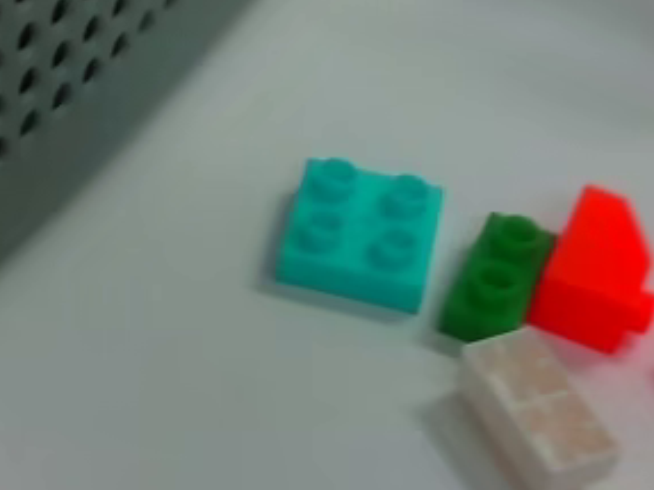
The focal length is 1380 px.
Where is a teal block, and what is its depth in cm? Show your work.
Position in the image: (363, 226)
Edges: (291, 217), (431, 249)
Apparent size = sqrt((431 - 291)^2 + (249 - 217)^2) = 144 px
Real size ≈ 3.1 cm
Distance from the camera = focal length * real size / apparent size = 1380 * 3.1 / 144 = 29.7 cm
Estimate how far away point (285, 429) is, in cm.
27.1
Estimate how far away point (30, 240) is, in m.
0.301
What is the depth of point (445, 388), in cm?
28.1
